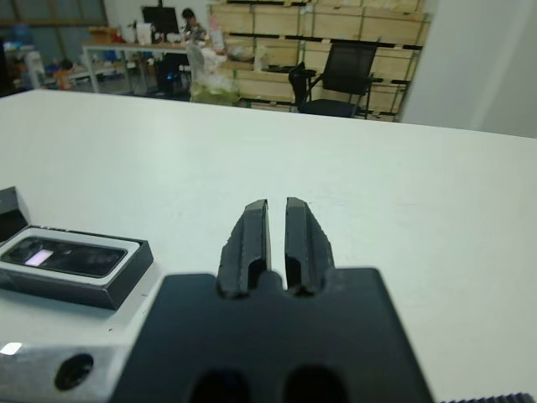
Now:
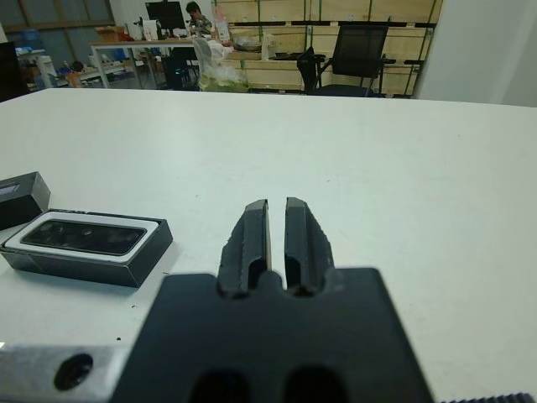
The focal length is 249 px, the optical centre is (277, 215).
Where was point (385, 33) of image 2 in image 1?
[374, 52]
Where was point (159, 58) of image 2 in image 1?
[151, 61]
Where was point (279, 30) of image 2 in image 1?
[273, 43]
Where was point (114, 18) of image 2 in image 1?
[108, 18]
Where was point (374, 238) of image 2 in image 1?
[350, 263]
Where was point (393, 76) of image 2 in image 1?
[380, 94]
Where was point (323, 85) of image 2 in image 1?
[313, 99]
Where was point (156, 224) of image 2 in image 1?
[137, 245]
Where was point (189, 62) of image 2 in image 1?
[181, 67]
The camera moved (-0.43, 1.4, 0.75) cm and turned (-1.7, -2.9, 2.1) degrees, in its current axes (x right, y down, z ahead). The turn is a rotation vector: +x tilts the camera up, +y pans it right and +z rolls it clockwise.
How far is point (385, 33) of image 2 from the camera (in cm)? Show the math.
Same point in image 1: (374, 52)
Lens distortion: small
Without the rotation = (374, 52) rotated by (1.7, 2.9, -2.1) degrees = (385, 34)
Parallax in y = 34 − 33 = 1 px, too small to triangulate
Depth by eye ≈ 198.1 cm
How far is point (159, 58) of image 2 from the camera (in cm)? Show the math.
Same point in image 1: (151, 61)
Lens distortion: small
Without the rotation = (151, 61) rotated by (1.7, 2.9, -2.1) degrees = (159, 59)
Parallax in y = 59 − 58 = 1 px, too small to triangulate
Depth by eye ≈ 374.3 cm
